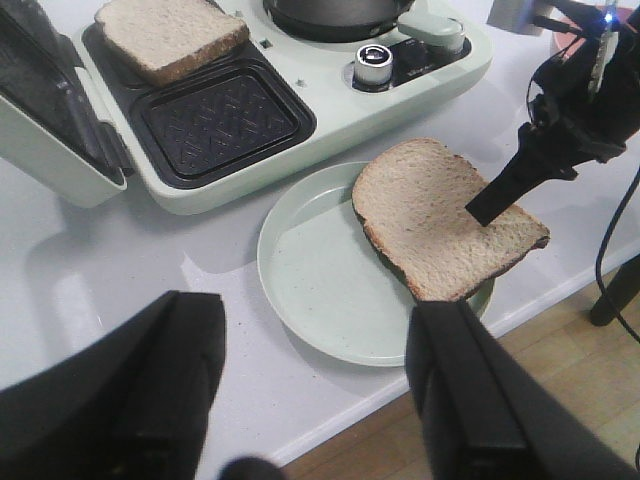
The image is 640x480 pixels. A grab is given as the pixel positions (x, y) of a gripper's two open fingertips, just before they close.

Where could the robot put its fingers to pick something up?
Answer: [[261, 311], [297, 290]]

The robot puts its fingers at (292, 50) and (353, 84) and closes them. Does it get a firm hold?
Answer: No

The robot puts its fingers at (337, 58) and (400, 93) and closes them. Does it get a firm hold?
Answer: Yes

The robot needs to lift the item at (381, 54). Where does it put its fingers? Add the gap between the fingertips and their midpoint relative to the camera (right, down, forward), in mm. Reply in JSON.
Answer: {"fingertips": [[342, 69], [403, 73]], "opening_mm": 54, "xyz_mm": [47, -132, 444]}

